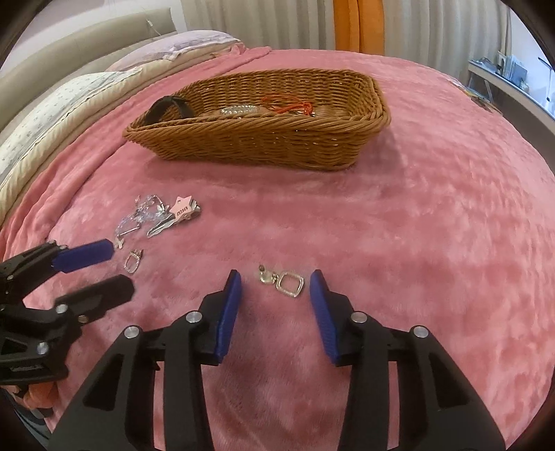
The spot at (384, 137) is more remote from the camera than the spot at (154, 133) by 0.044 metres.
The spot at (310, 57) is more remote from the camera than the spot at (366, 158) by 0.478 metres.
The spot at (258, 201) is more remote from the camera than the spot at (405, 374) by 0.115 metres.
